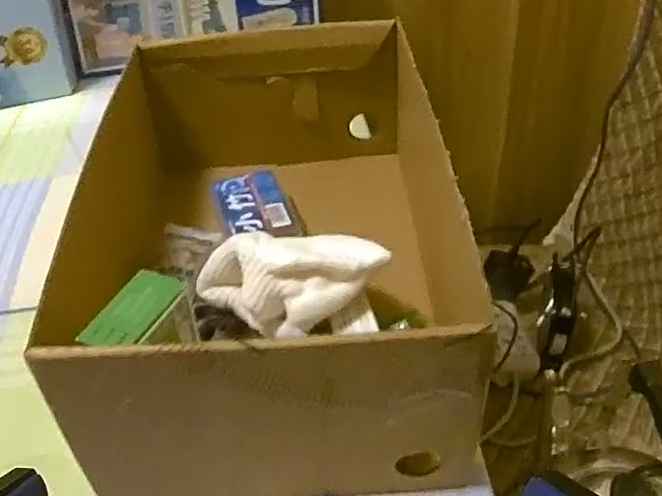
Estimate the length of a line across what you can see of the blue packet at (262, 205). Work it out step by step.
Actual span ≈ 5.2 cm
Endpoints: (219, 216), (286, 200)
Span in pixels = √((286 - 219)² + (216 - 200)²) = 69 px
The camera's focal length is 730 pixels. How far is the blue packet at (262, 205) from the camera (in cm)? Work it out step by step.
Depth = focal length × actual span / span in pixels = 730 × 5.2 / 69 = 55.0 cm
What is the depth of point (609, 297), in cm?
92.8
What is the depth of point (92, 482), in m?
0.390
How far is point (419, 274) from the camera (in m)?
0.523
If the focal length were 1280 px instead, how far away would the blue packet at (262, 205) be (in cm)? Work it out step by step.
Depth = focal length × actual span / span in pixels = 1280 × 5.2 / 69 = 96.5 cm
